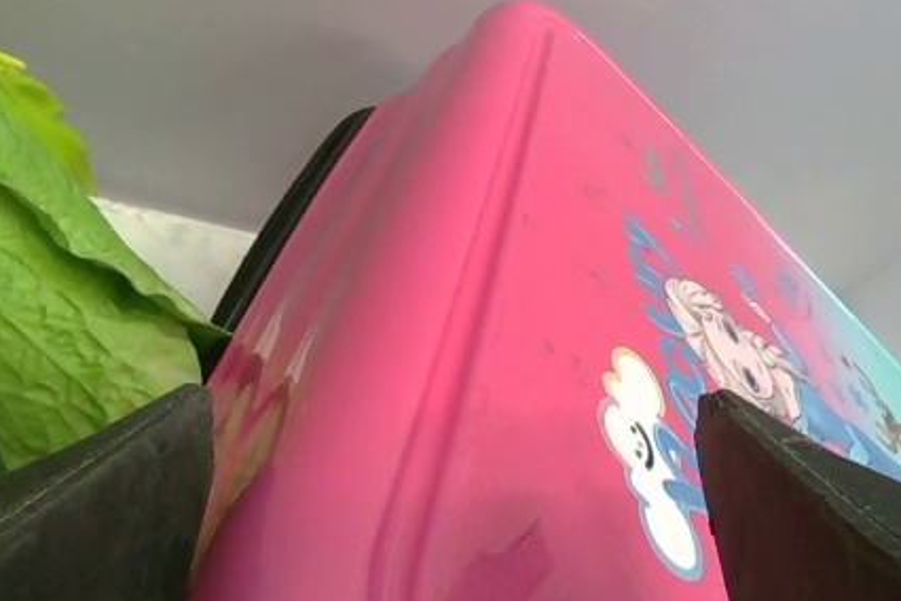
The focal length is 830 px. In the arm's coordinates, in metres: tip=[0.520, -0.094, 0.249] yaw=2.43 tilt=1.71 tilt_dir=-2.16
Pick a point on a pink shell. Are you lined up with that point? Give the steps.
Pink shell: at (487, 426)
Spot straight below the gripper: (433, 432)
Offset right in the image: about 0.013 m
Offset up in the image: about 0.010 m
Image right, in the arm's axes = (cos(yaw), sin(yaw)) = (cos(2.43), sin(2.43)) = (-0.757, 0.653)
Image up, in the arm's axes = (-sin(yaw), cos(yaw)) = (-0.653, -0.757)
Move = offset right * image right + offset up * image up = 0.013 * (-0.757, 0.653) + 0.010 * (-0.653, -0.757) = (-0.016, 0.001) m
Target = tip + move = (0.520, -0.094) + (-0.016, 0.001) = (0.504, -0.093) m
Distance to move = sqrt((-0.016)^2 + 0.001^2) = 0.016 m
Lined up (within 0.02 m)? 0.016 < 0.02, so yes
